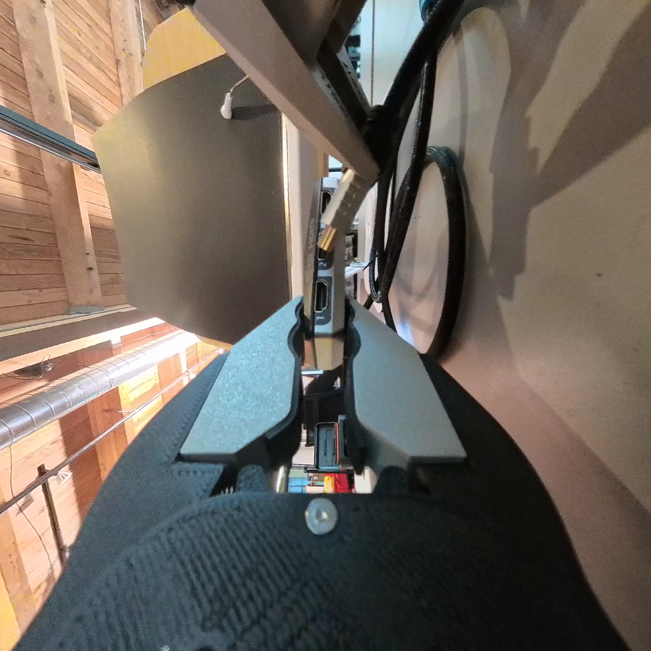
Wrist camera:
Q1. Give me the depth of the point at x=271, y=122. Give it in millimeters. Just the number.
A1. 233

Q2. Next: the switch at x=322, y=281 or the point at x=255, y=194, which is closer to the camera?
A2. switch at x=322, y=281

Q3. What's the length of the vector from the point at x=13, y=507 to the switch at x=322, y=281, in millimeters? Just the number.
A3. 3645

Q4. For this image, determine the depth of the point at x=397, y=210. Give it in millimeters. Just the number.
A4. 224

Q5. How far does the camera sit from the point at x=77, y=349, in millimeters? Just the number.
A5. 2417

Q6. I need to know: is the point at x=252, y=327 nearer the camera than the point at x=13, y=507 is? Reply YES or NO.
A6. YES

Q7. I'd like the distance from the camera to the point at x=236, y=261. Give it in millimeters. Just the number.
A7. 304

